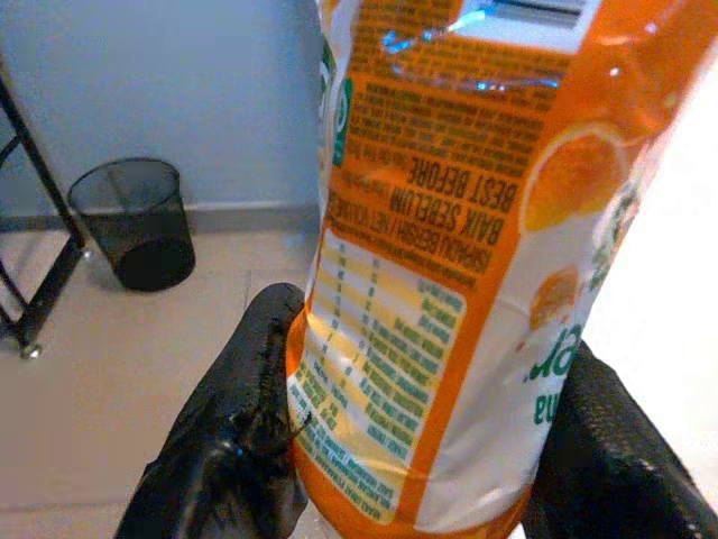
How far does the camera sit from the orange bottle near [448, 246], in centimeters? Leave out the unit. 5.6
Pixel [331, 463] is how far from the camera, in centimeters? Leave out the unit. 6.1
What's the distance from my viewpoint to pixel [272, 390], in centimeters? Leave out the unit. 6.3
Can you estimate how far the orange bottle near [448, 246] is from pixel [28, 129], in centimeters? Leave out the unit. 136.3
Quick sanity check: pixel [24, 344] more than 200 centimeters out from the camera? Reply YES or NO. NO
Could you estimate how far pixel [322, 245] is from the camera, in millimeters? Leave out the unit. 63
